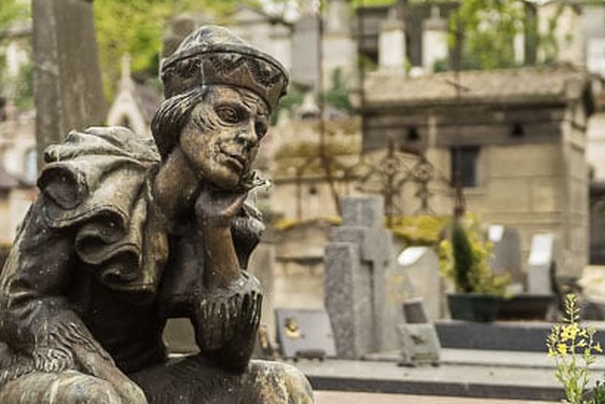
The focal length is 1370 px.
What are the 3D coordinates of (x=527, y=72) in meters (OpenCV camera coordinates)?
(3.72, -2.13, 22.52)

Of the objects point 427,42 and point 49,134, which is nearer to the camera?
point 49,134

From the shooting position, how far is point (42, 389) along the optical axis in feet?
12.3

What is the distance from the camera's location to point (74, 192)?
13.0 feet

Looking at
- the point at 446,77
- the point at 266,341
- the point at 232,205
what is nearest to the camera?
the point at 232,205

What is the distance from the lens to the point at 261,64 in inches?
159

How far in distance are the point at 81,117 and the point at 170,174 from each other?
742 centimetres

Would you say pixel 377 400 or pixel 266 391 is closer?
pixel 266 391

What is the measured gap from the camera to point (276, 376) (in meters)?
4.13

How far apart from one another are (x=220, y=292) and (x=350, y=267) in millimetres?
7008

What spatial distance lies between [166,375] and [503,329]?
861 centimetres

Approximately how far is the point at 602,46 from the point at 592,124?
1614 cm

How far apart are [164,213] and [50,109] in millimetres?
7273

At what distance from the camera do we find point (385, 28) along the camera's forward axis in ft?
142

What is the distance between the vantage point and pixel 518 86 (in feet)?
73.5

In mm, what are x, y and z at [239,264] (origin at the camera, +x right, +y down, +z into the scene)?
(-192, 193, 4221)

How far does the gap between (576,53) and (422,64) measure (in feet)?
29.5

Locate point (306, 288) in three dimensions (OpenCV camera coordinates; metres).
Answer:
(0.05, 1.08, 17.11)

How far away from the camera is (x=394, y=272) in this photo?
1216 centimetres

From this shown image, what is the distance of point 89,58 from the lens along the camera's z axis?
1143 cm

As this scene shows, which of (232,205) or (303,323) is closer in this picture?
(232,205)

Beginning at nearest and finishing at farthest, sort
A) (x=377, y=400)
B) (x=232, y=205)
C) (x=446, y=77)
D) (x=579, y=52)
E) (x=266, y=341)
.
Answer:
(x=232, y=205)
(x=377, y=400)
(x=266, y=341)
(x=446, y=77)
(x=579, y=52)

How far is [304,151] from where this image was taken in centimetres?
2223
